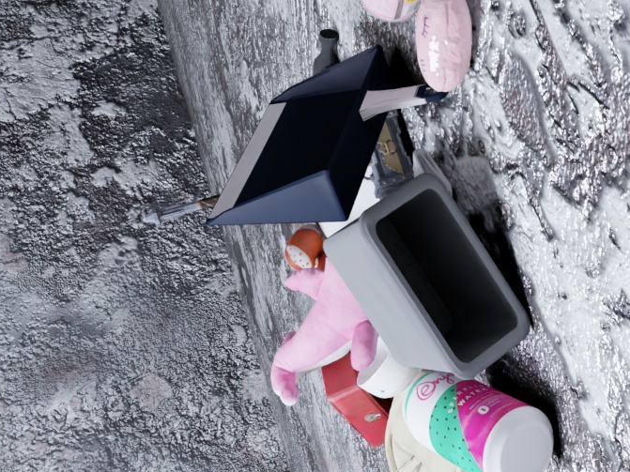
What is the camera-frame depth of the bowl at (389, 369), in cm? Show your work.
Edges: (378, 339), (419, 373)
Actual span parallel to the image plane ~ 6.7 cm
Span in pixels = sqrt((419 - 378)**2 + (373 - 339)**2) = 53 px
Focal length ~ 860 px
Depth = focal length * actual span / span in pixels = 860 * 6.7 / 53 = 108.7 cm
